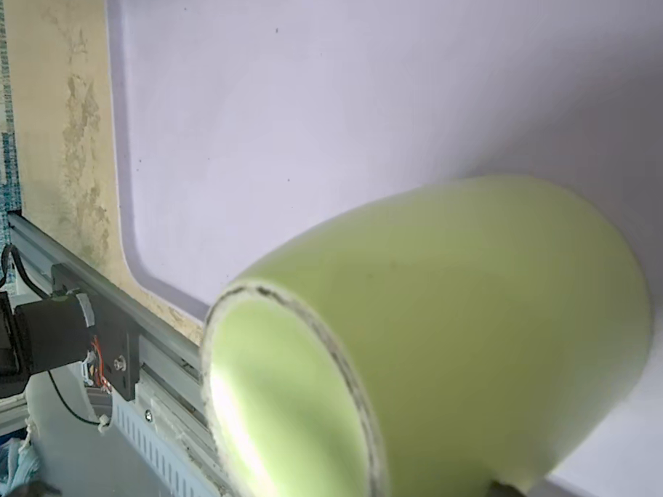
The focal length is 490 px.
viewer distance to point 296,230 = 24.1 cm
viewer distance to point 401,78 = 19.0 cm
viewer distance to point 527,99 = 16.2 cm
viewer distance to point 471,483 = 9.8 cm
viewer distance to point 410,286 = 10.0 cm
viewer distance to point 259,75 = 24.2 cm
